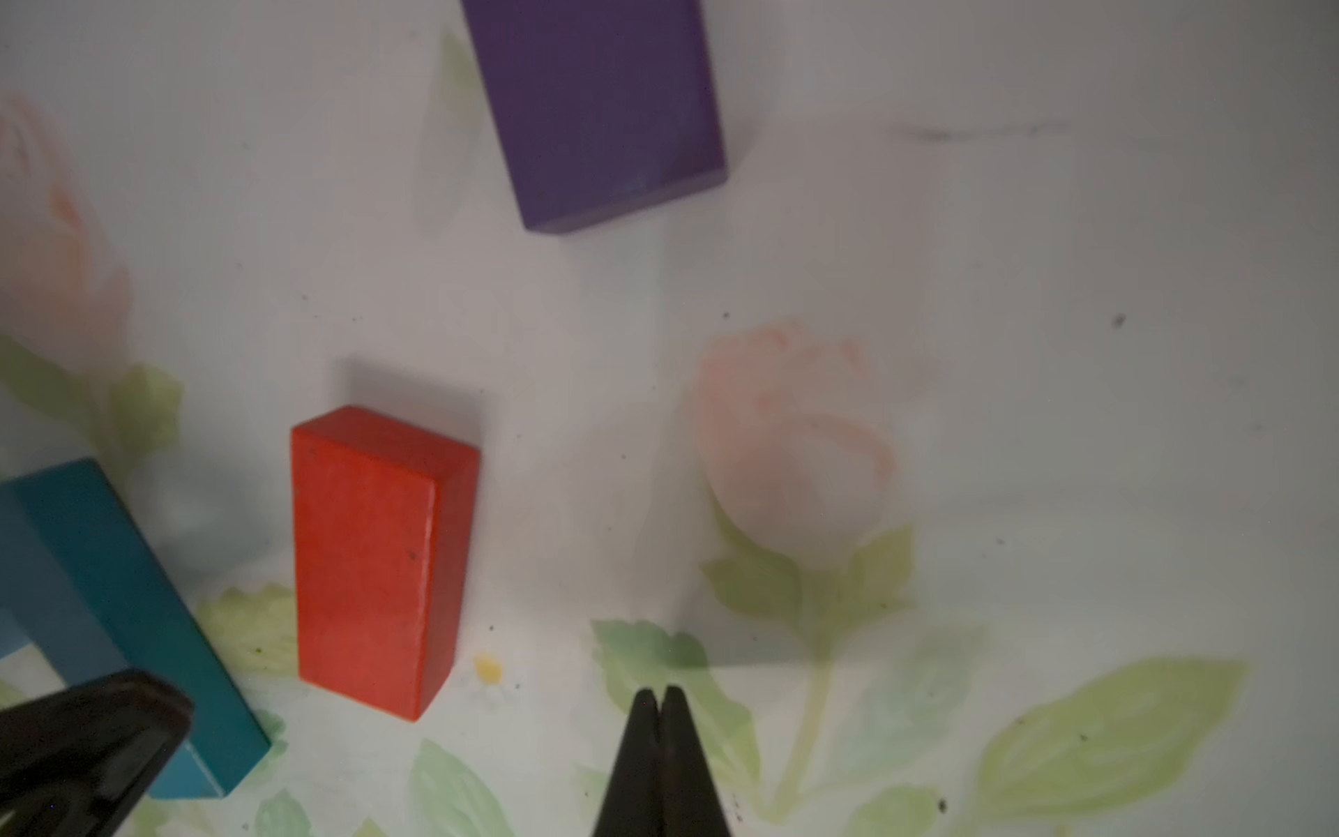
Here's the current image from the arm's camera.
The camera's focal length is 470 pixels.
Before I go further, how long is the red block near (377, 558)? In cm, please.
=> roughly 6 cm
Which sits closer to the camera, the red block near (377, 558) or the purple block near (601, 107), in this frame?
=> the purple block
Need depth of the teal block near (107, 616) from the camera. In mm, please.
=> roughly 109 mm
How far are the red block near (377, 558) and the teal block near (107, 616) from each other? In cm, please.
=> roughly 8 cm
